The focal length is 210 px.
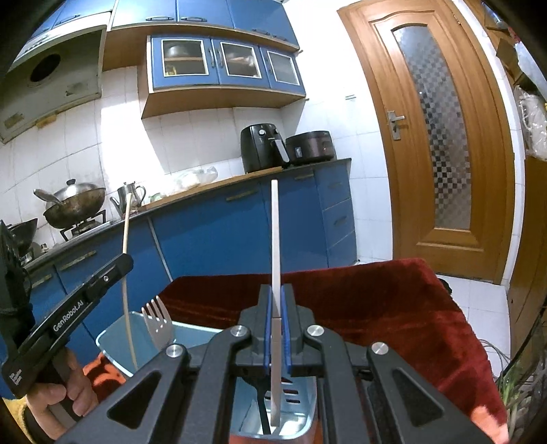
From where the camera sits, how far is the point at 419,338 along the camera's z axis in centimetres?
17.7

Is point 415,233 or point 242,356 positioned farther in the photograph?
point 415,233

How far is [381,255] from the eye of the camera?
139.2 cm

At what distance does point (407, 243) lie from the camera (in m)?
1.180

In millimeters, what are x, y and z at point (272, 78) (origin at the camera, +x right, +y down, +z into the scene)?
(-10, -1023, 1064)

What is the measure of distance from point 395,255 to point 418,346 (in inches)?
50.98

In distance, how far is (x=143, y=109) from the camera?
785 mm

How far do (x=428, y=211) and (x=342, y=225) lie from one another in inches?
23.23

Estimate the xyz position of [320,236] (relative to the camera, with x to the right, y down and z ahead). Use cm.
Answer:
(26.3, -0.5, 118.2)

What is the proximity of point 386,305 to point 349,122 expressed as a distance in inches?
51.48

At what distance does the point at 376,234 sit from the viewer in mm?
1365

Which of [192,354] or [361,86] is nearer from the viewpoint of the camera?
[192,354]

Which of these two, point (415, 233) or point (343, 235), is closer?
point (415, 233)

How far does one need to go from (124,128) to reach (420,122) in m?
1.650

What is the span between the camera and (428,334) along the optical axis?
17.4 centimetres

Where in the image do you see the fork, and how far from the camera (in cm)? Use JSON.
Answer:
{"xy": [156, 319], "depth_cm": 13.3}

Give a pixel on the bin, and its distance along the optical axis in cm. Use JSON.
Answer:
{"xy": [113, 336], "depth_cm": 14.5}

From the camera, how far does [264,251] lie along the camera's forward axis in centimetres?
91.7

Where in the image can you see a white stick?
(275, 239)

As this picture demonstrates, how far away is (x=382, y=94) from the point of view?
913mm
